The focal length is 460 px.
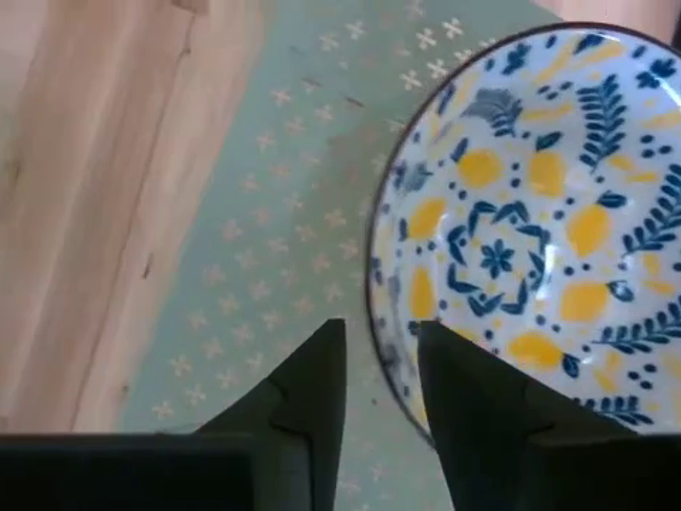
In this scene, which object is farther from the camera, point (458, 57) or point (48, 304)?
point (458, 57)

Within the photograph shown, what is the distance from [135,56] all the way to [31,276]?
0.141m

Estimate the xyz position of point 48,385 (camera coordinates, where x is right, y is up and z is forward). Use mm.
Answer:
(-170, -76, 266)

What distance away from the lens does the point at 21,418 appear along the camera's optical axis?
26.3 cm

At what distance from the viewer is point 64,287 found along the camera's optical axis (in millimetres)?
267

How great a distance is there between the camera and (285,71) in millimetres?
289

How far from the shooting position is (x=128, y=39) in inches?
10.66

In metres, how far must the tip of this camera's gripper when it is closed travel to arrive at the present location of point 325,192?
0.196

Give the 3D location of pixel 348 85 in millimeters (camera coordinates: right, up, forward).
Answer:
(5, 108, 296)

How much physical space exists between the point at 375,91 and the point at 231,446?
0.292 metres

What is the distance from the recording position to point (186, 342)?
0.281 metres

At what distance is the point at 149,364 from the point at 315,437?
247mm

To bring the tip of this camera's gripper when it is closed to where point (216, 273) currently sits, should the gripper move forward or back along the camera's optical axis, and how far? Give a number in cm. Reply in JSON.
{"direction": "forward", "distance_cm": 17.4}

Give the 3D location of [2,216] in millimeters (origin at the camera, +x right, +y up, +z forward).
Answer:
(-192, 22, 260)

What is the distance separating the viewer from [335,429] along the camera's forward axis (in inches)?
3.19

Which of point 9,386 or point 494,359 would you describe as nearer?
point 494,359

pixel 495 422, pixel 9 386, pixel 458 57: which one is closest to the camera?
pixel 495 422

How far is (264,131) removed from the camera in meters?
0.287

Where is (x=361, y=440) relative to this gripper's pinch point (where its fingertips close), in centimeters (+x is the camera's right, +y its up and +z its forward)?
(0.4, -10.2, 19.4)

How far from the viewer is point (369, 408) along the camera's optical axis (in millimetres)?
304

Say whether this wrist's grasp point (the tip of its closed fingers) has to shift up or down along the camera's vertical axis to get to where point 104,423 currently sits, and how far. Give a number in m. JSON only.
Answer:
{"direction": "down", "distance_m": 0.080}

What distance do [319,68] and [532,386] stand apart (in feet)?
0.864

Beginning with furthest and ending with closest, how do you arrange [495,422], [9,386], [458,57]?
[458,57]
[9,386]
[495,422]

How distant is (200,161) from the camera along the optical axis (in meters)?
0.280

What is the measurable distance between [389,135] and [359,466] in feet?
0.715

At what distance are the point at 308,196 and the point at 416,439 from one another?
177 millimetres
